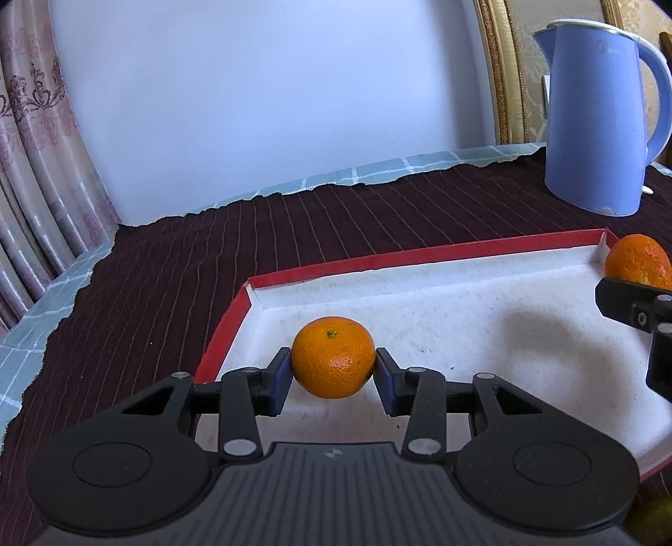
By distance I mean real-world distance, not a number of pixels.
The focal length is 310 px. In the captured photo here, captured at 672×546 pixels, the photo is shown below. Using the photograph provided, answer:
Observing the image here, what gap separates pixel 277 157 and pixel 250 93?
193mm

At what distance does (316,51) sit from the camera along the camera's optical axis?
1.969 ft

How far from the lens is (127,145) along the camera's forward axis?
2.560 ft

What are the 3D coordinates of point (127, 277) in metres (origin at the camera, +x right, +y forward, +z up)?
(-0.319, 0.411, 0.003)

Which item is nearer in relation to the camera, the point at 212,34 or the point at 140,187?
the point at 212,34

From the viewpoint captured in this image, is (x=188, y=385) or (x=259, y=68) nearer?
(x=188, y=385)

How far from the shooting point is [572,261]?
21.1 centimetres

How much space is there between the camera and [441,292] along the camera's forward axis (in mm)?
234

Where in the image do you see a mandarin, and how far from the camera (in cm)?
(333, 357), 13.2 cm

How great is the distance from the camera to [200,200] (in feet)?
2.918

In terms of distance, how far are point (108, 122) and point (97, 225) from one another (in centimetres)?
38.9

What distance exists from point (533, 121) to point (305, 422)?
728 mm

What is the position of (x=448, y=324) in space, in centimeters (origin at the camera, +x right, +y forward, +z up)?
(8.1, 21.0, -3.1)

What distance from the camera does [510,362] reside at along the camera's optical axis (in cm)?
17.1

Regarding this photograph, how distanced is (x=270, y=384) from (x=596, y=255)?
10.89 inches

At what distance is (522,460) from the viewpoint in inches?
1.91

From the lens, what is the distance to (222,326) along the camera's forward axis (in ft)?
0.708

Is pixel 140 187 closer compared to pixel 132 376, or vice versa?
pixel 132 376
